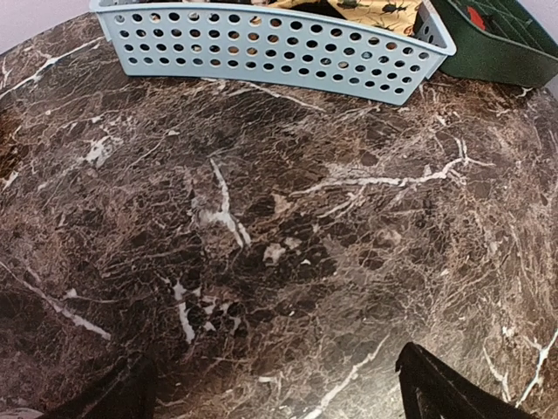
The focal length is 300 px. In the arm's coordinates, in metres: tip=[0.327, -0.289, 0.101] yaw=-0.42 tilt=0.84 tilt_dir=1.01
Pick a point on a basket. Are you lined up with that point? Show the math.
Basket: pixel (190, 39)
Going straight down, the gripper lands at: (256, 353)
Offset right in the picture ≈ -0.060 m
Offset up in the picture ≈ 0.214 m
Picture right, in the arm's axes = (cos(yaw), sin(yaw)) = (cos(-0.42), sin(-0.42)) = (0.913, -0.408)
Picture up, in the arm's axes = (-sin(yaw), cos(yaw)) = (0.408, 0.913)
Move = offset right × picture right + offset up × picture up = -0.060 × (0.913, -0.408) + 0.214 × (0.408, 0.913) = (0.033, 0.220) m
Target = tip + move = (0.327, -0.289) + (0.033, 0.220) = (0.360, -0.069) m
Distance to move = √(0.033² + 0.220²) = 0.222 m
Lined up (within 0.02 m)? 0.222 ≥ 0.02, so no
